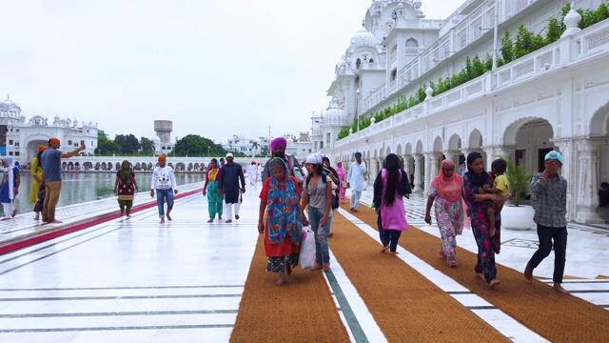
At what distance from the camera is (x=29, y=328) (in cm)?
355

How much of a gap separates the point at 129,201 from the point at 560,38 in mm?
10517

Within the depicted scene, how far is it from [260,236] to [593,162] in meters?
7.13

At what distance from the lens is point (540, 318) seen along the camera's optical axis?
3.71m

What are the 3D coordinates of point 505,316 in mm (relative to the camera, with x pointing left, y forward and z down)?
(-1724, 3789, 1243)

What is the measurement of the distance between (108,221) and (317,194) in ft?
21.9

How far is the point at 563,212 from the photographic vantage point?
4570mm

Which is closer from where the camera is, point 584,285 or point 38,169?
point 584,285

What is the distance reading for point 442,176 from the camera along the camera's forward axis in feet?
18.7

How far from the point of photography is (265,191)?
489cm

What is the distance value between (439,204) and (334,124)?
52431mm

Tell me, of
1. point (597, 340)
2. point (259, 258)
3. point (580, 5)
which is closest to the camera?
point (597, 340)

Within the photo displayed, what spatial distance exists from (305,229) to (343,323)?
1.52 meters

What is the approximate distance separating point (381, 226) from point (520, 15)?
52.9ft

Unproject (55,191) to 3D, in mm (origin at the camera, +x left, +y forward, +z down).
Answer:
(4952, 8805, 407)

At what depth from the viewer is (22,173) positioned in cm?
6366

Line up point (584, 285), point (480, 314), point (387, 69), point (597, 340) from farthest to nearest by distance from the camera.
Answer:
1. point (387, 69)
2. point (584, 285)
3. point (480, 314)
4. point (597, 340)

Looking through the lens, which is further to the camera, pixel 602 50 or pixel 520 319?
pixel 602 50

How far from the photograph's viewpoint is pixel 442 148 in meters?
17.3

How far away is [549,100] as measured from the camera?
10133 mm

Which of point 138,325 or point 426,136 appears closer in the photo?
point 138,325

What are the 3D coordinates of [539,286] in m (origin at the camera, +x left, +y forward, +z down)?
(-2.49, 4.70, 1.22)

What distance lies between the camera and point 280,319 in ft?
12.0
